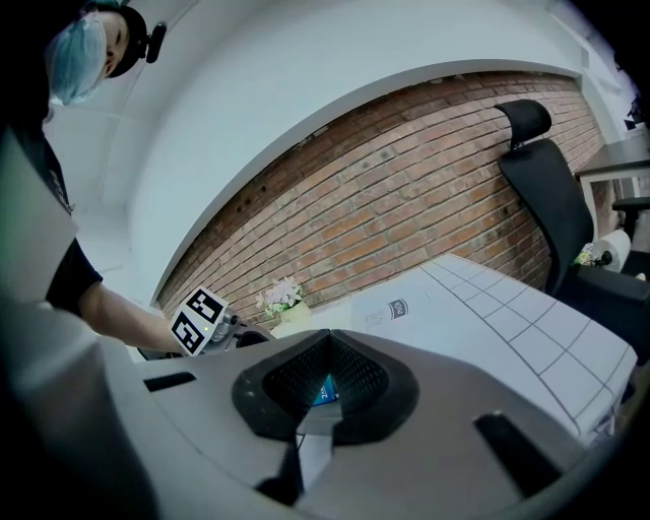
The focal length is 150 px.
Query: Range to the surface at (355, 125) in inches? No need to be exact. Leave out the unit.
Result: 21
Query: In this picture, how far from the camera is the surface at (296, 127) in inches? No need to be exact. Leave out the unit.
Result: 19
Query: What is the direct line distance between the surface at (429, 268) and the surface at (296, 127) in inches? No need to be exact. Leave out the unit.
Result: 28
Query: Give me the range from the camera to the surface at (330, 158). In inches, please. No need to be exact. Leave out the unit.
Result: 23
